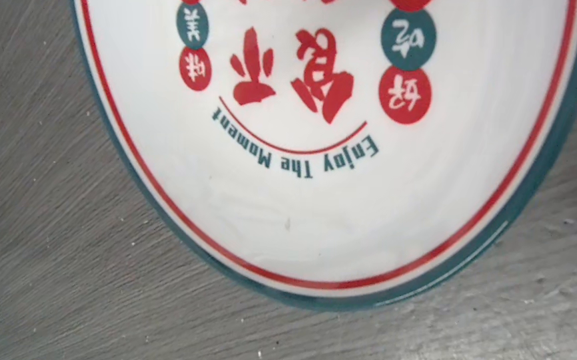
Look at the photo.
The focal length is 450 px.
What is the true 3D distance from the spot at (x=21, y=296) to the spot at (x=182, y=358)?
1) 1.667m
2) 0.812m
3) 0.193m
4) 0.395m
3
What depth does the camera see the spot at (x=344, y=329) at?
1) 0.023m
2) 0.094m
3) 0.191m
4) 0.046m
3
Depth reading at the spot at (x=442, y=18)?
1) 0.250m
2) 0.119m
2
